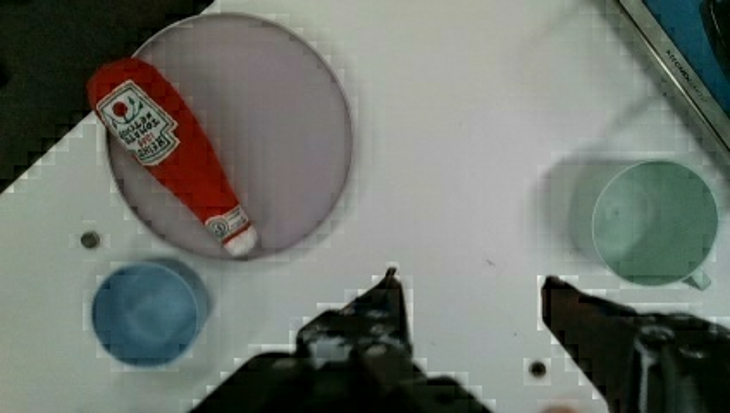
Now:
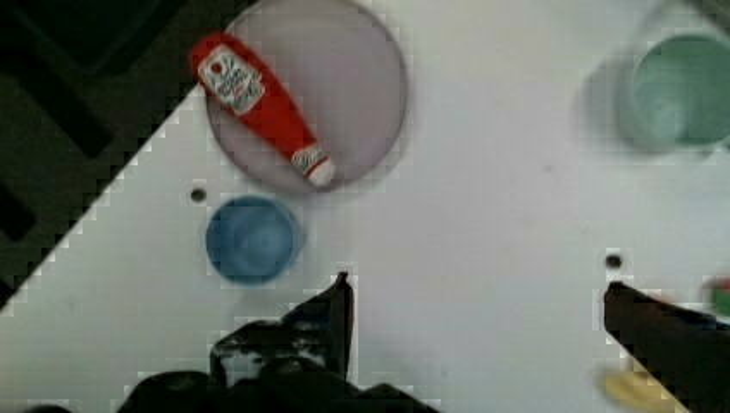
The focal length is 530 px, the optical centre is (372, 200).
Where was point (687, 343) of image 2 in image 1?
on the gripper
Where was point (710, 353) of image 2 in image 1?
on the gripper
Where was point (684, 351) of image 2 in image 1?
on the gripper
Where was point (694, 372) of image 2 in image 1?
on the gripper
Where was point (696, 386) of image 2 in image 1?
on the gripper
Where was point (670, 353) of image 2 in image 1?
on the gripper
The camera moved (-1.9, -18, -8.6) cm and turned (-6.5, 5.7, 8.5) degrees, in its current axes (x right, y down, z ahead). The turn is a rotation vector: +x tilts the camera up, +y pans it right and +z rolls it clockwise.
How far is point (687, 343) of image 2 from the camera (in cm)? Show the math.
In image 1: it moves with the camera, so can't triangulate
Depth ≈ 13.0 cm
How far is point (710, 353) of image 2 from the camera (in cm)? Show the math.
In image 1: it moves with the camera, so can't triangulate
Depth ≈ 12.1 cm
